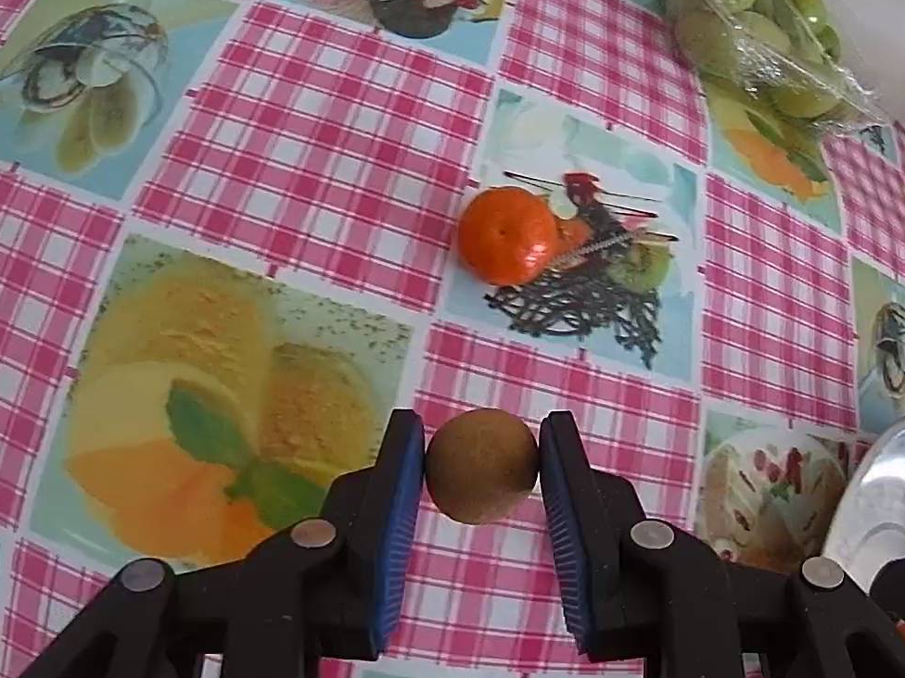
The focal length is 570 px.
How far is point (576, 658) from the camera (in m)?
0.178
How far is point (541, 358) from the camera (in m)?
0.220
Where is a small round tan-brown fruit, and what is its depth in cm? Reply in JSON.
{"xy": [482, 454], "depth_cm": 11.3}
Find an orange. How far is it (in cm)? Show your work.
Position in the image: (508, 228)
Opposite edges: (458, 236), (557, 236)
Apparent span = 557 - 458 = 99 px
Real span ~ 3.7 cm
Distance from the camera = focal length * real span / apparent span = 570 * 3.7 / 99 = 21.3 cm
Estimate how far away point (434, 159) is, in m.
0.239
